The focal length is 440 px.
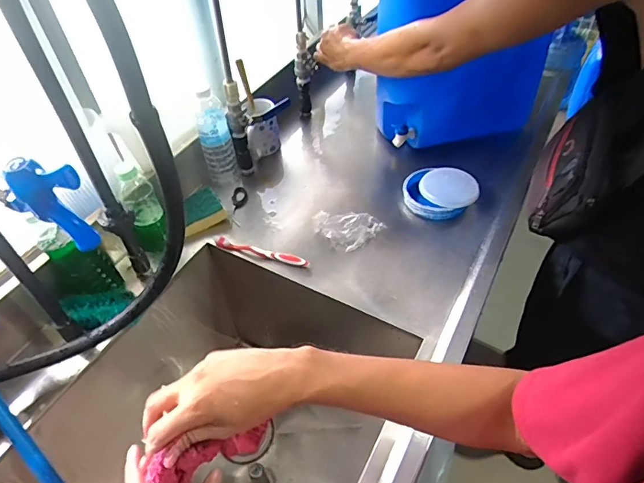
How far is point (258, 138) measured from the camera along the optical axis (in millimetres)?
924

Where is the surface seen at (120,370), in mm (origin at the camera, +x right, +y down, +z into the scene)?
(-410, 263, 886)

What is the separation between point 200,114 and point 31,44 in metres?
0.360

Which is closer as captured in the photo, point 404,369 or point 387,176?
point 404,369

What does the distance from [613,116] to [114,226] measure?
699mm

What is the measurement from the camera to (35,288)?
0.572 metres

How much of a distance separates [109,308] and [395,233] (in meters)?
0.497

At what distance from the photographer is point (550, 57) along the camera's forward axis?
2308 mm

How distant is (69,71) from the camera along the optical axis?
679 millimetres

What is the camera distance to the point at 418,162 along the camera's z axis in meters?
0.906

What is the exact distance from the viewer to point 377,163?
3.169 ft

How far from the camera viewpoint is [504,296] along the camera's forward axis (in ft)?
4.601

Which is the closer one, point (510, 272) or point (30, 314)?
point (30, 314)

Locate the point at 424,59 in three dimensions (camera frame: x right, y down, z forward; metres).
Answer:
(0.161, -0.287, 0.702)

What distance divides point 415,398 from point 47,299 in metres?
0.511

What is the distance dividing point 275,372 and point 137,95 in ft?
0.908

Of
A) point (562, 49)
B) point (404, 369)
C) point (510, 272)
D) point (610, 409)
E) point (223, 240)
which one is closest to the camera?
point (610, 409)

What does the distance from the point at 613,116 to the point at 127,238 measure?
0.707m

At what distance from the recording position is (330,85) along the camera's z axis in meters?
1.242

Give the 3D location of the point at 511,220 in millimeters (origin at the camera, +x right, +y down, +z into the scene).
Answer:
(339, -37, 805)

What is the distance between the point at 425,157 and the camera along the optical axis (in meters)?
0.898

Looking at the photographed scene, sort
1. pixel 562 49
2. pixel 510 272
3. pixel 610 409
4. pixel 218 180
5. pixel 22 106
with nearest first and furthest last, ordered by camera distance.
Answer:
pixel 610 409, pixel 22 106, pixel 218 180, pixel 510 272, pixel 562 49

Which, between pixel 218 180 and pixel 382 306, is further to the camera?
pixel 218 180
